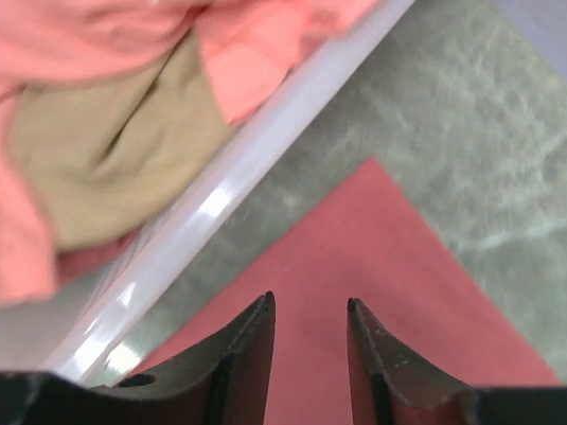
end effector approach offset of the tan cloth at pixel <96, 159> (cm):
5.7
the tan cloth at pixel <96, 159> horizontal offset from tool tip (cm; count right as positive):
-9.0
